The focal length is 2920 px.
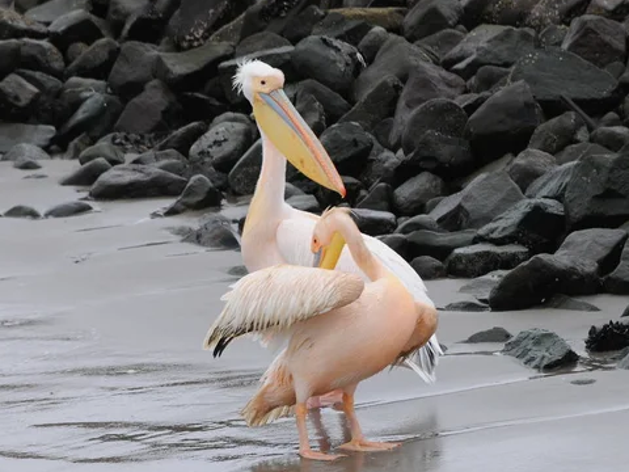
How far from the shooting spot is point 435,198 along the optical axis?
1879cm

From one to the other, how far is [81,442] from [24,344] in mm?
3615

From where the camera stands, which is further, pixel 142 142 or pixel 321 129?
pixel 142 142

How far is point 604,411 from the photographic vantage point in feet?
30.8

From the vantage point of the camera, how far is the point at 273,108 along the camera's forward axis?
1341cm

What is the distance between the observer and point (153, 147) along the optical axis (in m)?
25.6

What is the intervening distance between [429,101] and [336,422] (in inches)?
384

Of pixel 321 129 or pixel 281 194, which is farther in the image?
pixel 321 129

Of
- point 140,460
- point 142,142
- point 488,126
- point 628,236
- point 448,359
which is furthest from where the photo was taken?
point 142,142

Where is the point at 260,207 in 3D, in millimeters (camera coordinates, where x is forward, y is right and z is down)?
(12976, -242, -125)

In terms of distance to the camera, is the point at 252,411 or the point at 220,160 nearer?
the point at 252,411

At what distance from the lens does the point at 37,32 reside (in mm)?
30642

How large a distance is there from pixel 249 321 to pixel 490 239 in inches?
246

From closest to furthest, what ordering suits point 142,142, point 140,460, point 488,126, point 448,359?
point 140,460, point 448,359, point 488,126, point 142,142

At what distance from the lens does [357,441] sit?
940 cm

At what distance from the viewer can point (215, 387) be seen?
1137 cm

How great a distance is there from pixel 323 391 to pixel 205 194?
10.6m

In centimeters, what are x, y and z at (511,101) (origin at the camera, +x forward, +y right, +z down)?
(1992, 134, -92)

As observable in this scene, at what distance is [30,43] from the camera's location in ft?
97.5

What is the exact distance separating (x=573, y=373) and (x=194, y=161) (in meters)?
12.7

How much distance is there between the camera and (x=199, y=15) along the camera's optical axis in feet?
95.9

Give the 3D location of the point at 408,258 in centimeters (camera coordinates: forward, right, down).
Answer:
(1580, 51, 12)

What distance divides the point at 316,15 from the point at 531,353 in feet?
53.7
